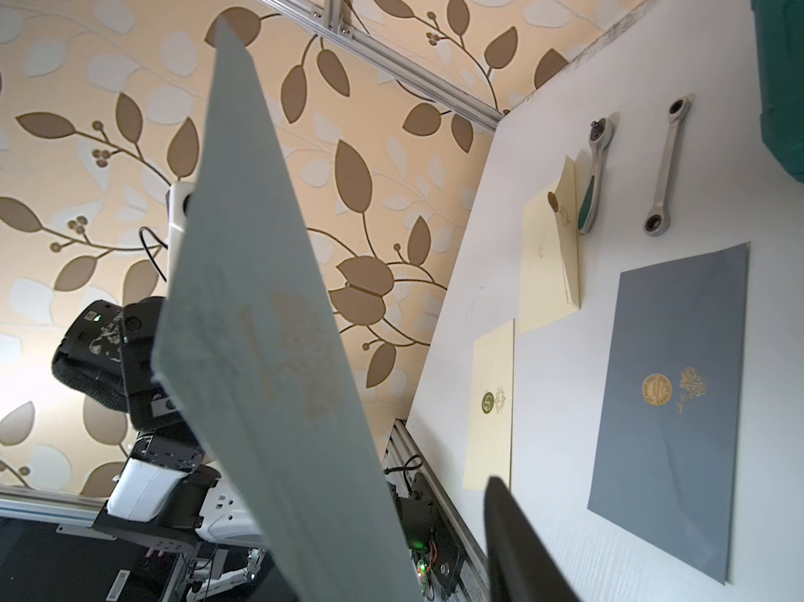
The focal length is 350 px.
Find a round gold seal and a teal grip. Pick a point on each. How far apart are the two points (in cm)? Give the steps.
Round gold seal: pixel (656, 389), depth ≈ 29.6 cm
Teal grip: pixel (586, 201), depth ≈ 43.3 cm
Offset across the image ≈ 18.6 cm
Depth offset = 43.3 - 29.6 = 13.7 cm
Total distance = √(offset across the image² + depth offset²) = √(18.6² + 13.7²) = 23.1 cm
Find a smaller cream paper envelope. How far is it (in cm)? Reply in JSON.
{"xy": [490, 428], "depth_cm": 49.7}
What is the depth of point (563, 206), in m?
0.44
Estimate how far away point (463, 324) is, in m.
0.68
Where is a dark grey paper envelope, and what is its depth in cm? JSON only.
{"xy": [663, 473], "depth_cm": 27.2}
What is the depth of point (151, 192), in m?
0.66
